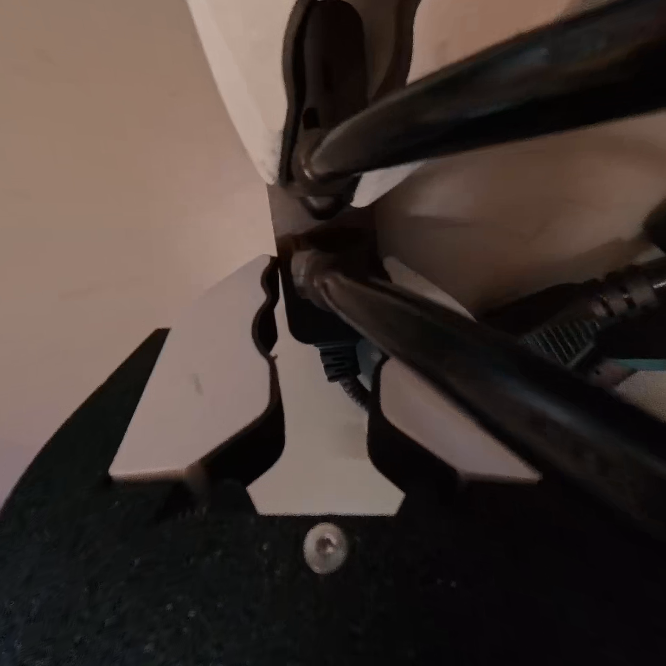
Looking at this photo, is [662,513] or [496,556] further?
[496,556]

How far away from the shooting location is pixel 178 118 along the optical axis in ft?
0.478

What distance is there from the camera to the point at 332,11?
0.105m

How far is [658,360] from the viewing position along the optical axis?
0.443 feet

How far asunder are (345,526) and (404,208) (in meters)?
0.130

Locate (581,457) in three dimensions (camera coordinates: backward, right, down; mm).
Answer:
(-37, 23, 11)

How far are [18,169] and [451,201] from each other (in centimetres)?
19.4

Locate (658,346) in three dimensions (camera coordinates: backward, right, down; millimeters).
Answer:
(-135, 115, 3)

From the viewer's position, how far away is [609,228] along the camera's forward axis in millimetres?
150

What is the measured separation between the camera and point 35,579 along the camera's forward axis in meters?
0.053

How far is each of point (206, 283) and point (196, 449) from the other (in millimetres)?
124

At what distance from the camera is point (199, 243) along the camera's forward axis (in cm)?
16.9

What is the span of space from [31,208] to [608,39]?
0.220 meters

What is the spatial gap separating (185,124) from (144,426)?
0.132 metres

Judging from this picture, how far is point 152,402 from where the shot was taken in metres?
0.075

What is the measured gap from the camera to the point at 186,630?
4.6 centimetres

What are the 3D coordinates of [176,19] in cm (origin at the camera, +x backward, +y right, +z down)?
(-13.0, -6.1, -12.2)

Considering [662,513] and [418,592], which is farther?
[418,592]

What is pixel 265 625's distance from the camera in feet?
0.154

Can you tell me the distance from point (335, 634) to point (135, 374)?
60 millimetres
